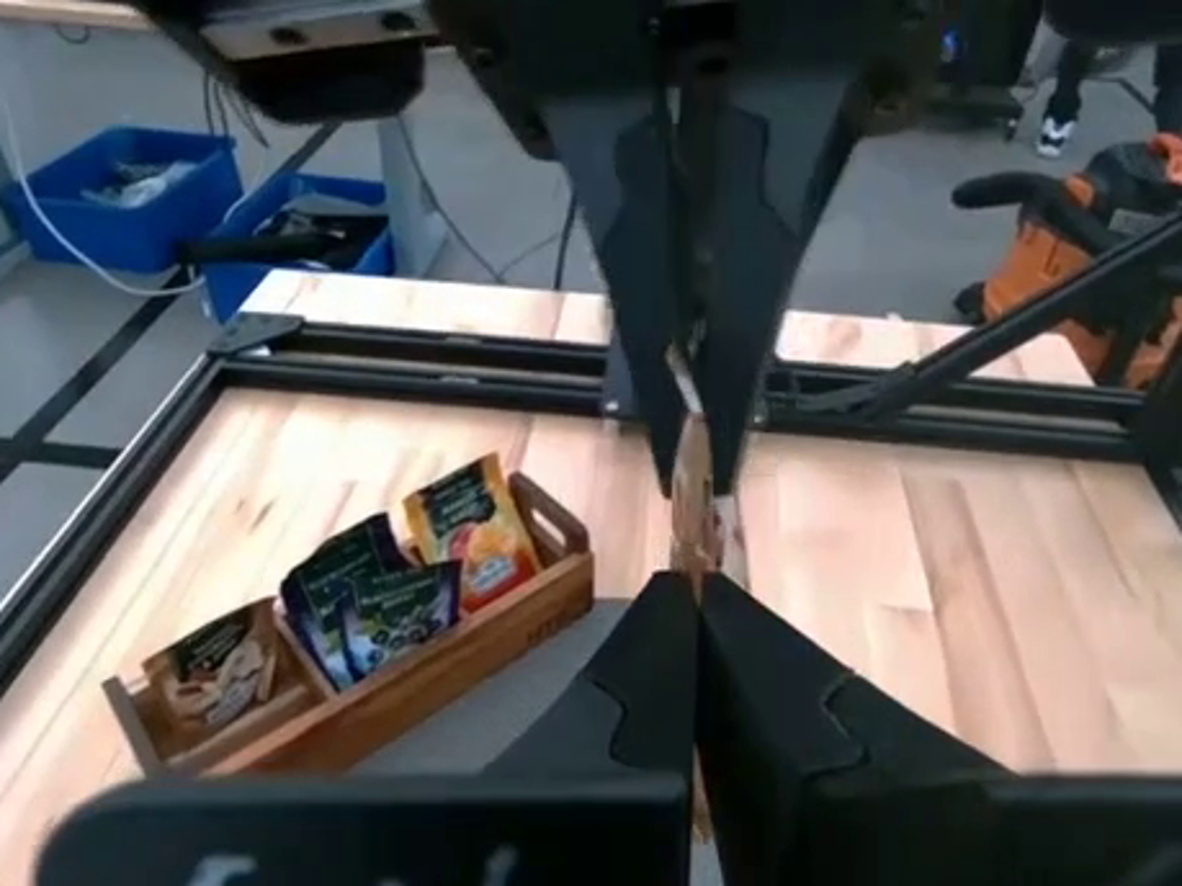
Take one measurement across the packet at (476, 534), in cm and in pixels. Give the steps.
True size: about 5.9 cm
Endpoints: (426, 558), (517, 516)
Size in pixels = sqrt((517 - 426)^2 + (558 - 516)^2) = 100 px
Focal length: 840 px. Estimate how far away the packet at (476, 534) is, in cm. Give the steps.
Distance = focal length * true size / size in pixels = 840 * 5.9 / 100 = 49.6 cm
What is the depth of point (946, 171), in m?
3.340
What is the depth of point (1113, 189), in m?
1.895
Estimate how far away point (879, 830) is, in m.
0.048
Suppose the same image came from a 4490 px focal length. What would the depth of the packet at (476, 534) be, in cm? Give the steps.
Distance = focal length * true size / size in pixels = 4490 * 5.9 / 100 = 264.9 cm
